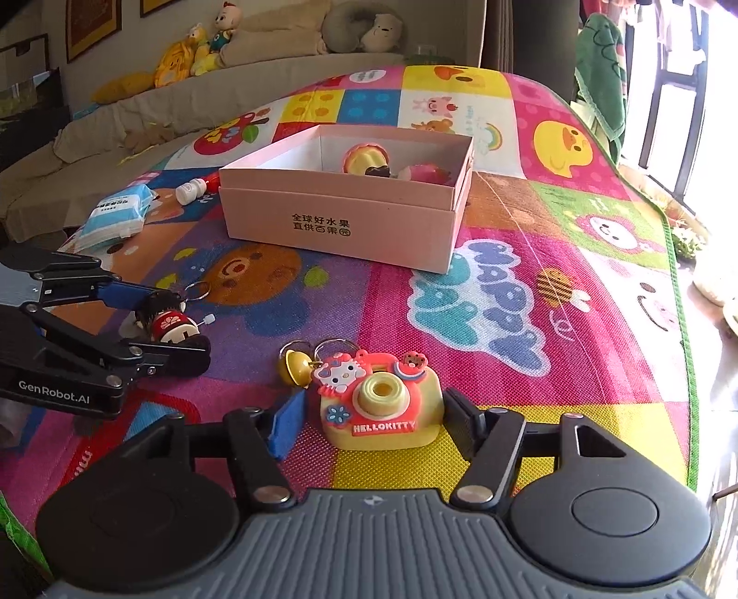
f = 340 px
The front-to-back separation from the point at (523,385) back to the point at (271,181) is 7.1 centimeters.
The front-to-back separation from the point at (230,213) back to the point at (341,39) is 72.1 centimeters.
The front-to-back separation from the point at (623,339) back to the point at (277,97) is 90.6 centimeters.
